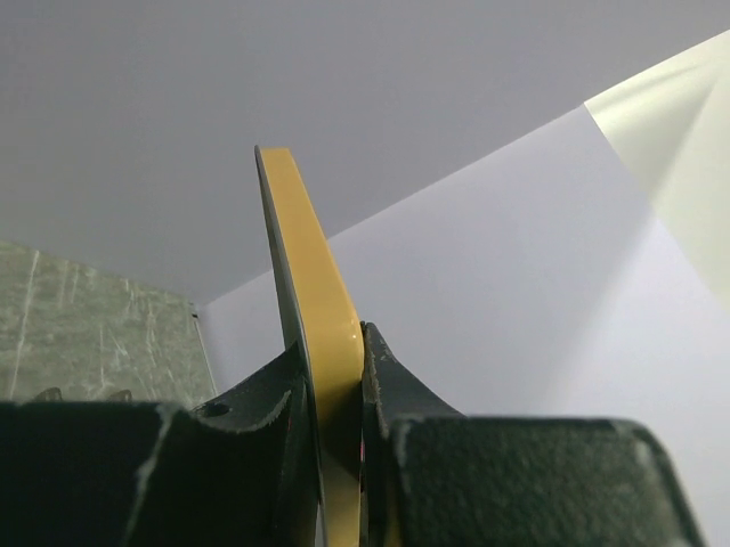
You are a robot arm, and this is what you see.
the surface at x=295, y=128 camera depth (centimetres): 61
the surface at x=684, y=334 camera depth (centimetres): 71
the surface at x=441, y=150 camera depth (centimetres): 81
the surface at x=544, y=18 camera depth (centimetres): 61
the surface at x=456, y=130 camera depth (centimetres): 77
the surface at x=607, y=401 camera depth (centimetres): 72
